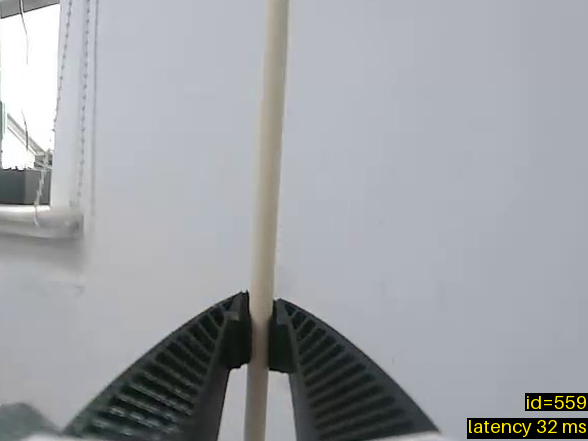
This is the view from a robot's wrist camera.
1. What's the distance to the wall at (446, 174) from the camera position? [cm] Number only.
33.9
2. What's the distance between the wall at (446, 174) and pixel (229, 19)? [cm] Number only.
23.9
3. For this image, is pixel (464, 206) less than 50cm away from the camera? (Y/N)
Y
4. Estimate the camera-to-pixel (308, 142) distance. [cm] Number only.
39.0
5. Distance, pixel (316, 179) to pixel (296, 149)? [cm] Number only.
3.3
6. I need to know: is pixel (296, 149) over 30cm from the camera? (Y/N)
Y
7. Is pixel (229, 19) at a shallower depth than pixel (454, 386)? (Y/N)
N
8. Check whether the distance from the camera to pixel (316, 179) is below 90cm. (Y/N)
Y
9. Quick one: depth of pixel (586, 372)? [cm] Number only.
30.7
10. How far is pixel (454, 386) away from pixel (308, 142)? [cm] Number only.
22.2
